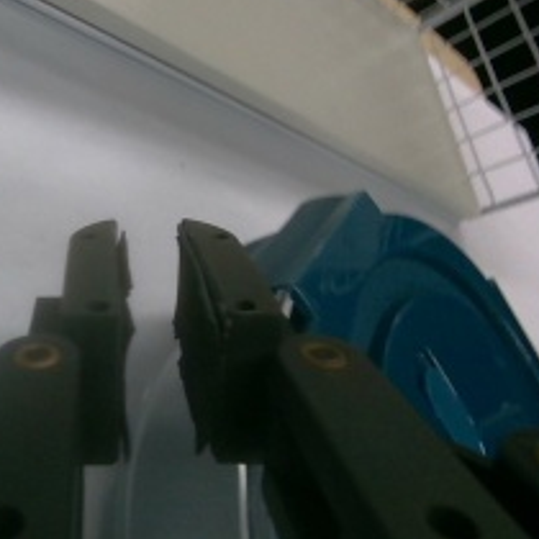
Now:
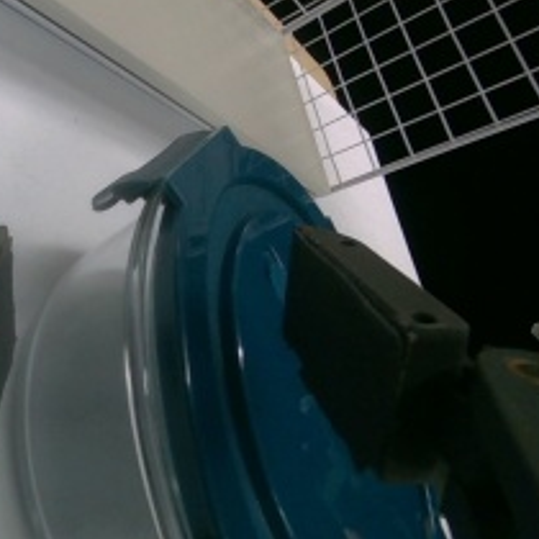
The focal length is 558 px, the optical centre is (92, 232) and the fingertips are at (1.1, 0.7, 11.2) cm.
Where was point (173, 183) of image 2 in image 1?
[302, 288]
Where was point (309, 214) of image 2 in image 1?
[477, 291]
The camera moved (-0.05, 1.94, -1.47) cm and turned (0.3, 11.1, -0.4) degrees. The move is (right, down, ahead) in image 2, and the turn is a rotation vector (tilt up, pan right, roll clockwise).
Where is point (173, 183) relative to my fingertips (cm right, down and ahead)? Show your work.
Match in image 1: (302, 288)
Lens distortion: small
Corrected for the turn = (302, 288) rotated by (-0.3, -11.1, 0.4) degrees = (185, 289)
Parallax in y = 289 − 183 = 106 px
Pixels from centre = 289 − 232 = 57 px
Depth = (focal length × move down − pixels from centre × move ahead) / parallax = (558 × 1.94 − 57 × (-1.47)) / 106 = (1082.52 − (-83.79)) / 106 = 1166.31 / 106 = 11.0 cm
Right of the camera = (x − centre x) × depth / focal length = (173 − 92) × 11.0 / 558 = 1.6 cm
Down from the camera = (y − centre y) × depth / focal length = (183 − 232) × 11.0 / 558 = -1.0 cm
Offset = (right, down, depth) − fingertips = (1.6, -1.0, 11.0) − (1.1, 0.7, 11.2) = (0.5, -1.7, -0.2) cm
Is that point where the fingertips would close? maybe
